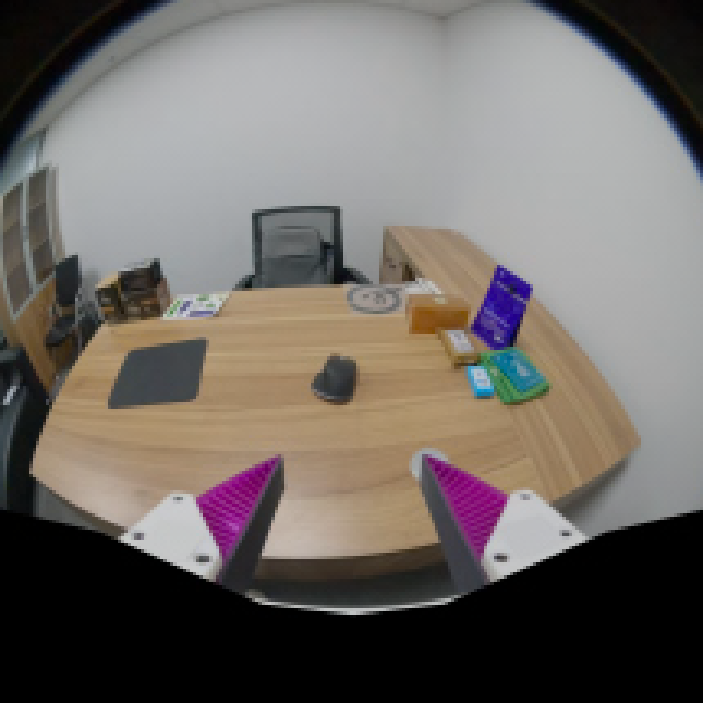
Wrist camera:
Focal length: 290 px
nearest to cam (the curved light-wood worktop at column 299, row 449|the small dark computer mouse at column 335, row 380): The curved light-wood worktop.
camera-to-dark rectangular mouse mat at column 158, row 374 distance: 55 cm.
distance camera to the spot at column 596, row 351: 67 cm.
